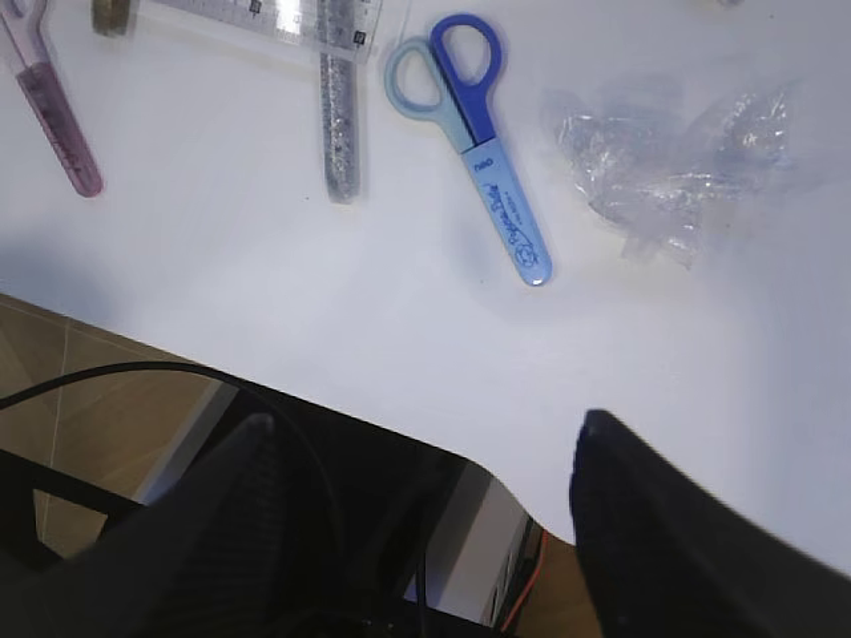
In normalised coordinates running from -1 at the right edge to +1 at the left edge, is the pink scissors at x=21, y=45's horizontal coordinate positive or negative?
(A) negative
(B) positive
B
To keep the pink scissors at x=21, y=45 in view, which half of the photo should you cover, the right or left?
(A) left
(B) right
B
